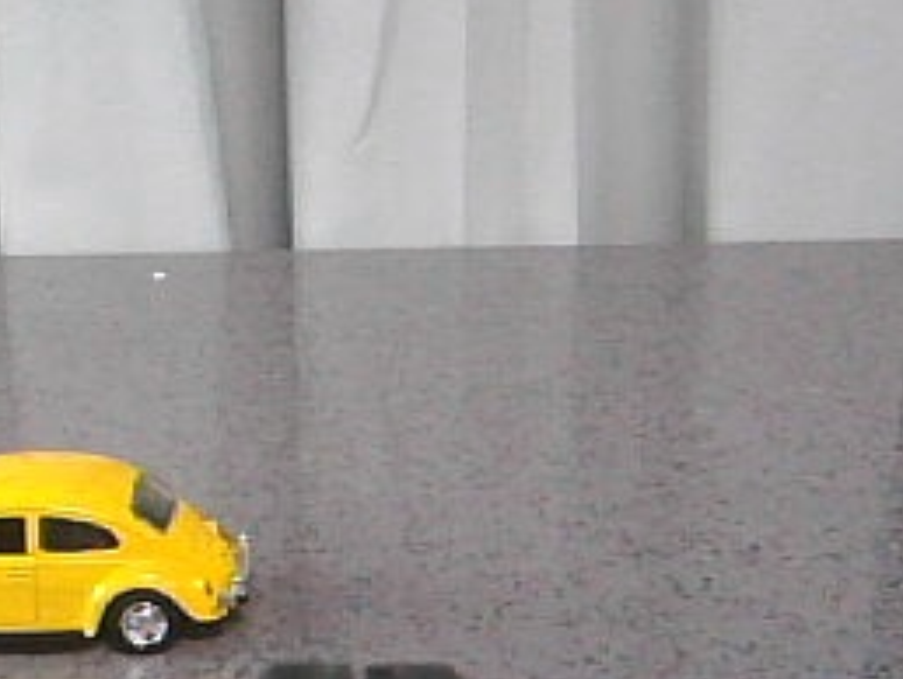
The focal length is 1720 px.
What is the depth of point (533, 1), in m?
0.715
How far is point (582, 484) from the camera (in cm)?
50.5
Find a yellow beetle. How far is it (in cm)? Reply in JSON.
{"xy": [47, 544], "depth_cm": 41.1}
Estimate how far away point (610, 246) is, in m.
0.750
